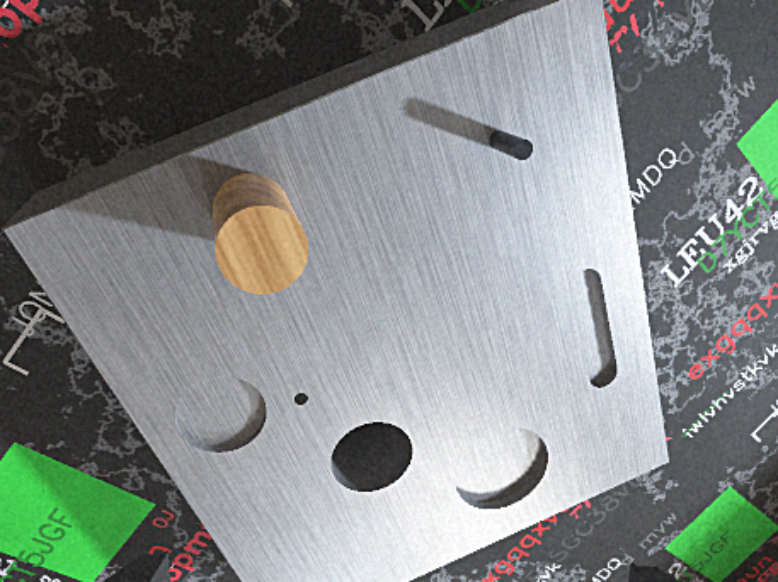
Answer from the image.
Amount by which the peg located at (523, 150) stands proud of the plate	19 millimeters
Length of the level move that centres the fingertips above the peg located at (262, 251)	60 millimeters
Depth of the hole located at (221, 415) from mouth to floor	3 millimeters
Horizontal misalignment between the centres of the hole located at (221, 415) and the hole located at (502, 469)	116 millimeters
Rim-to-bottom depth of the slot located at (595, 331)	4 millimeters
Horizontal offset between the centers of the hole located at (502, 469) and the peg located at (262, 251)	145 millimeters
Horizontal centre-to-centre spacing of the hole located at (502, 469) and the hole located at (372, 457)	57 millimeters
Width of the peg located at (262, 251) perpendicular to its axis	23 millimeters
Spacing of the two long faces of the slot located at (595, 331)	12 millimeters
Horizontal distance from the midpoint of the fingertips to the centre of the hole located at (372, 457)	44 millimeters
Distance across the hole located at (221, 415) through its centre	31 millimeters
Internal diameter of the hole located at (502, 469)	41 millimeters
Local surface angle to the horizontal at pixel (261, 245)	0°
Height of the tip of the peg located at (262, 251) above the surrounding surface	38 millimeters
